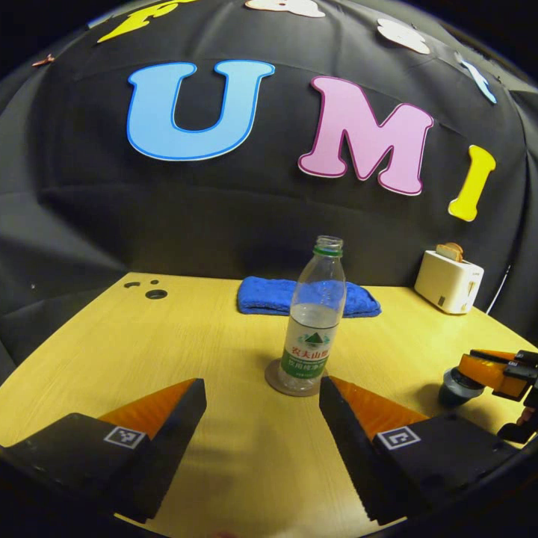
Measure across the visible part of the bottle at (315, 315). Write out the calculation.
Real size ≈ 5.7 cm
Endpoints: (290, 310), (340, 320)
Apparent size = sqrt((340 - 290)^2 + (320 - 310)^2) = 51 px
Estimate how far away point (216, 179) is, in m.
0.507
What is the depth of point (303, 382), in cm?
28.5
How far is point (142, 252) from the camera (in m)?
0.587
